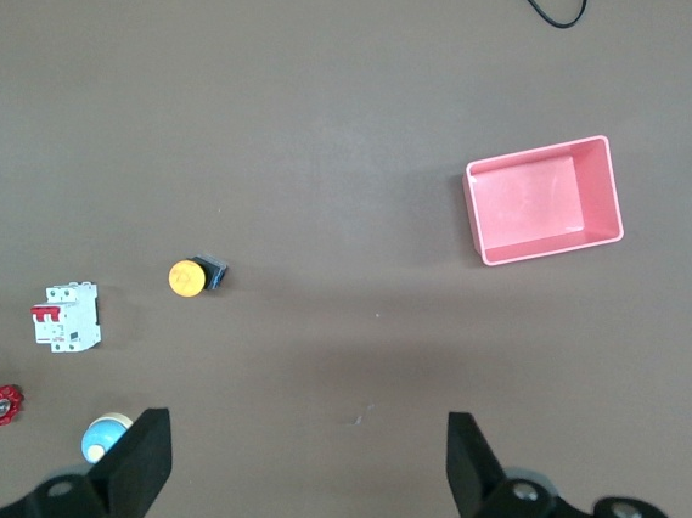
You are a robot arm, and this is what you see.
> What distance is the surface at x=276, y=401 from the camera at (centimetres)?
about 58.8 cm
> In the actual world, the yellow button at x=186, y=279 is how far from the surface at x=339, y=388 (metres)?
about 0.228 m
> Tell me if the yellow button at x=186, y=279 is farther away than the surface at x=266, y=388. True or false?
false
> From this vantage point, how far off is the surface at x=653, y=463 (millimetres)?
about 565 mm
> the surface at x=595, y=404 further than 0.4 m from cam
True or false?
true
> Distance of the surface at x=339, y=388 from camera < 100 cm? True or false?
true
